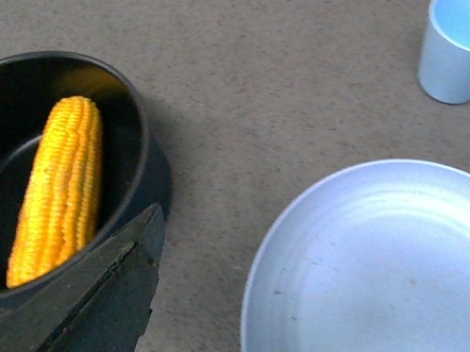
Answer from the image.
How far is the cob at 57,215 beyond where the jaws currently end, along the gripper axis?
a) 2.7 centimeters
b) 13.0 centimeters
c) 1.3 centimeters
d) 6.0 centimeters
b
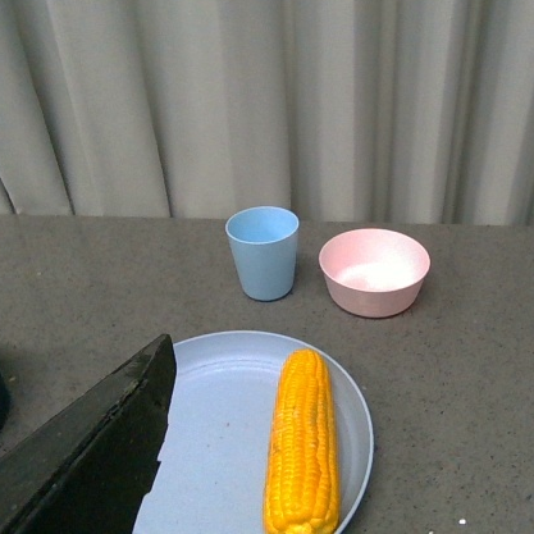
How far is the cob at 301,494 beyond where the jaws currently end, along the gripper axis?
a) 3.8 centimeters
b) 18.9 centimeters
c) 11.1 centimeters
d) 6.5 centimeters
c
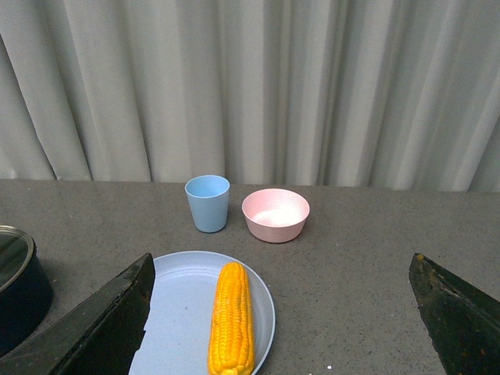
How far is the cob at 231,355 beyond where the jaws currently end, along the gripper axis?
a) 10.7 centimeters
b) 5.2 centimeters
a
